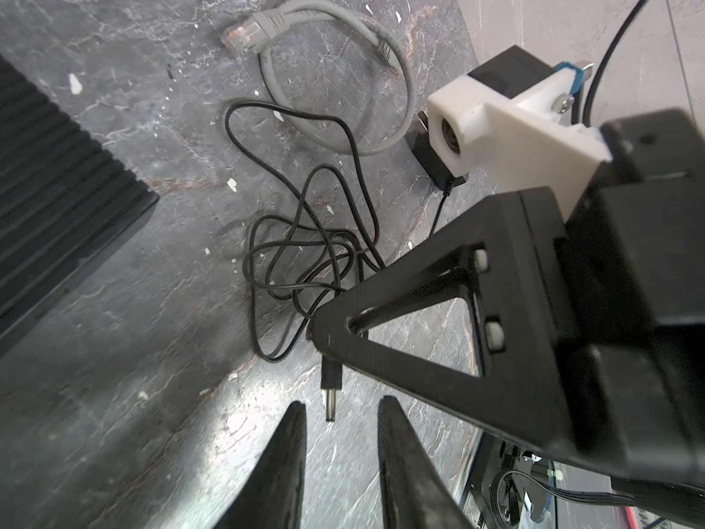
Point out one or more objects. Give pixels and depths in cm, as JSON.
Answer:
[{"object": "black barrel plug", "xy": [330, 393], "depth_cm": 11.6}]

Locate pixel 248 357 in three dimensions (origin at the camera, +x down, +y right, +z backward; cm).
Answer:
(3.8, -4.6, -13.1)

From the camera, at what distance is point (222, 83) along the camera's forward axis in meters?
0.139

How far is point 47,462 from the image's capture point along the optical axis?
8.7 cm

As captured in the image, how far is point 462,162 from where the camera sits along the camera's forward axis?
0.444 ft

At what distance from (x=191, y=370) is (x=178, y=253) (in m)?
0.044

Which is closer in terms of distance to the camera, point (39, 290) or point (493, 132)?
point (39, 290)

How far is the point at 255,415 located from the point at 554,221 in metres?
0.131

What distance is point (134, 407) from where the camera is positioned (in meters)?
0.102

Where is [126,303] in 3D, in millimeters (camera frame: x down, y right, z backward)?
(13, -81, -104)

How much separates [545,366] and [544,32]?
0.498 meters

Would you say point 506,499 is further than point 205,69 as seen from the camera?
Yes

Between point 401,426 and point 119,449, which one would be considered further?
point 119,449

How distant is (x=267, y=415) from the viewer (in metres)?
0.134

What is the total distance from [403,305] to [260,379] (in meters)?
0.072

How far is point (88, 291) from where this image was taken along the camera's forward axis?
0.097 meters

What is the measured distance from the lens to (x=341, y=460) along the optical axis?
158 millimetres

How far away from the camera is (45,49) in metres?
0.096
